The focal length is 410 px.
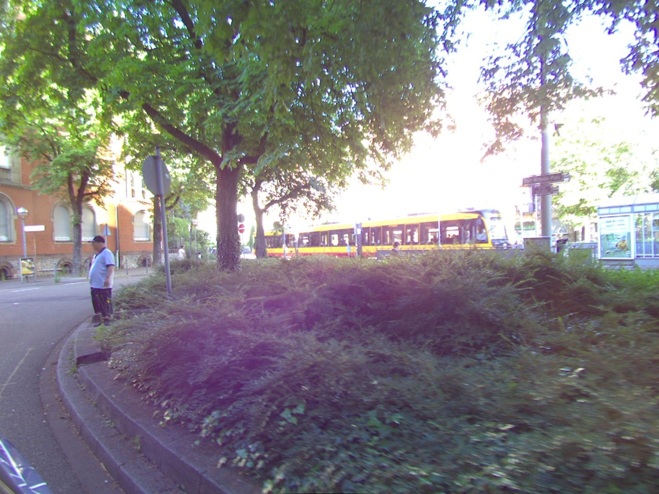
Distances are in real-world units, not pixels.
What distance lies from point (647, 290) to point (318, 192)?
1601 centimetres

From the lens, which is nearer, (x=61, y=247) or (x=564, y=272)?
(x=564, y=272)

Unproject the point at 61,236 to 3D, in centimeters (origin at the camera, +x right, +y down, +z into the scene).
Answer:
(-1759, -66, 2710)

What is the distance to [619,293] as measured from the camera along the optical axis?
5.08 metres

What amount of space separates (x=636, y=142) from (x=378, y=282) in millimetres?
37729

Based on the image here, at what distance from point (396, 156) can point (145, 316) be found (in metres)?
6.46

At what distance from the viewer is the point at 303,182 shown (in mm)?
19364

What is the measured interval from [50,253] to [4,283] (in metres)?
4.21

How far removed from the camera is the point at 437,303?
15.8 feet

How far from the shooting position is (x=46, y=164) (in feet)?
72.6

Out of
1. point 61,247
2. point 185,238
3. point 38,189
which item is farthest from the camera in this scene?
point 185,238

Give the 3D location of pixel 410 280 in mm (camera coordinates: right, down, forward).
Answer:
(969, 382, 4883)

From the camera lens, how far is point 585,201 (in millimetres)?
37227

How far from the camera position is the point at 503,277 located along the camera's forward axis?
4.81 metres

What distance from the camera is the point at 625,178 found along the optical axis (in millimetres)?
32751

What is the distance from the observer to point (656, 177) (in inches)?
1263

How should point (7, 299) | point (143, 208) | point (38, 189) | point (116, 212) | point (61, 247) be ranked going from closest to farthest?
point (7, 299), point (38, 189), point (61, 247), point (116, 212), point (143, 208)

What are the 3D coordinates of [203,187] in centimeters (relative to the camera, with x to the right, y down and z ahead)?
(-633, -291, 2060)

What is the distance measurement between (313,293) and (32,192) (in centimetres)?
2737

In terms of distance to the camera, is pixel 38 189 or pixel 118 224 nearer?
pixel 38 189

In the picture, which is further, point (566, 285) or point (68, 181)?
point (68, 181)

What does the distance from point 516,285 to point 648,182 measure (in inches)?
1377

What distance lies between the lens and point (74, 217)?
77.4ft
